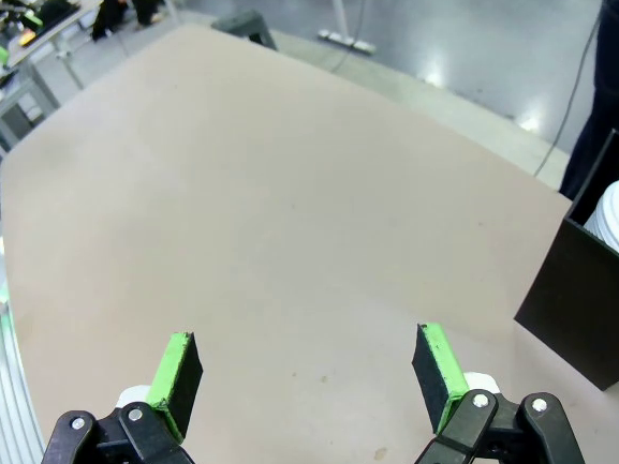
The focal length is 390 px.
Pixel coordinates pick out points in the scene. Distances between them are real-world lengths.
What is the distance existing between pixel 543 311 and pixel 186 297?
0.34 meters

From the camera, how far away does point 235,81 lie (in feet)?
2.07

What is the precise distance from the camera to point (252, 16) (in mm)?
2066

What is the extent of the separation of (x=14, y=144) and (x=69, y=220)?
5.901ft

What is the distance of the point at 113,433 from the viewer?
0.296ft

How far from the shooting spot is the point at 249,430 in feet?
0.98

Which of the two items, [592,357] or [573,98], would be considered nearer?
[592,357]

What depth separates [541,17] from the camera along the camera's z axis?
7.465 ft

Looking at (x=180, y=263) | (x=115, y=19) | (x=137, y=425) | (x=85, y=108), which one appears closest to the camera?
(x=137, y=425)

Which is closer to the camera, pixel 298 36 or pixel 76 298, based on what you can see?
pixel 76 298

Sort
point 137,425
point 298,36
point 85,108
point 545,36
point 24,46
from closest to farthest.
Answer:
1. point 137,425
2. point 85,108
3. point 24,46
4. point 545,36
5. point 298,36

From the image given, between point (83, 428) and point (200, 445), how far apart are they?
0.25 meters

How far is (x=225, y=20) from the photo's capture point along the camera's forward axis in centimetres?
216.5

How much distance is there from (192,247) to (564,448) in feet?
1.35

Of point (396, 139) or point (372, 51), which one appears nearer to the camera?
point (396, 139)

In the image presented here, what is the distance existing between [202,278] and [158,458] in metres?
0.33

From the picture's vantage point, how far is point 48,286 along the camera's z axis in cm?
45.1

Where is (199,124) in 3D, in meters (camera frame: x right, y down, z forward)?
(-0.170, -0.167, 0.576)

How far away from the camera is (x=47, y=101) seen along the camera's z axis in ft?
5.95

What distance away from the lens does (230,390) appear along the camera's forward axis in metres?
0.32

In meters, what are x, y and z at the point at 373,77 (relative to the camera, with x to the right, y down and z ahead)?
(0.374, -0.889, 2.117)

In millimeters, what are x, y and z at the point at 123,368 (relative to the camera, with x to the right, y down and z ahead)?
(-192, 141, 356)

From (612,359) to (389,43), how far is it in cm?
251.6
